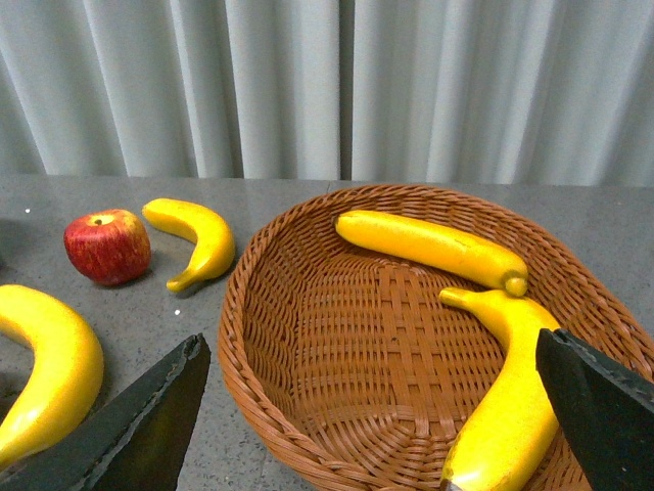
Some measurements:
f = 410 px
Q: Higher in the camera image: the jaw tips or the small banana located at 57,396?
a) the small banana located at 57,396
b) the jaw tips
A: b) the jaw tips
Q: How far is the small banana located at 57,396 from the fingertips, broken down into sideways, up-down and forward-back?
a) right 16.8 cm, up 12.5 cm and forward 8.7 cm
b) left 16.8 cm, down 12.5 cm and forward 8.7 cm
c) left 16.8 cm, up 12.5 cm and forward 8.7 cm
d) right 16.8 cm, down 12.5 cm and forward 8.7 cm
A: b) left 16.8 cm, down 12.5 cm and forward 8.7 cm
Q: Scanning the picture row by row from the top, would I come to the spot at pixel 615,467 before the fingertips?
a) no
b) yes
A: a) no
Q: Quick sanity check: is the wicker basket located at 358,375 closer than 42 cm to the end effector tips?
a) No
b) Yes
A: b) Yes
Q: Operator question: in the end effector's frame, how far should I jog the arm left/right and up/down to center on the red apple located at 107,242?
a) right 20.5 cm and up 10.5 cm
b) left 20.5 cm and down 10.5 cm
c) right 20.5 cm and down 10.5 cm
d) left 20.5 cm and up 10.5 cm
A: b) left 20.5 cm and down 10.5 cm
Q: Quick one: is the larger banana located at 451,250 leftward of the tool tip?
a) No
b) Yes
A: a) No
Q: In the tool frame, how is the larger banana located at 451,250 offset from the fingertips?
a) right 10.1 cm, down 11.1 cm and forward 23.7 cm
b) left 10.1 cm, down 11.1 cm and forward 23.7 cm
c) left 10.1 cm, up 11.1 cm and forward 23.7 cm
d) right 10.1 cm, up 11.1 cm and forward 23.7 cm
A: a) right 10.1 cm, down 11.1 cm and forward 23.7 cm
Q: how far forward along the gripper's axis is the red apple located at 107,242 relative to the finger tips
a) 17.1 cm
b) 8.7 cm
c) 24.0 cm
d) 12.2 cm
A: c) 24.0 cm
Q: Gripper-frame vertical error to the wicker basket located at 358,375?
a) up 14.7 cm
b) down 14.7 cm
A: b) down 14.7 cm
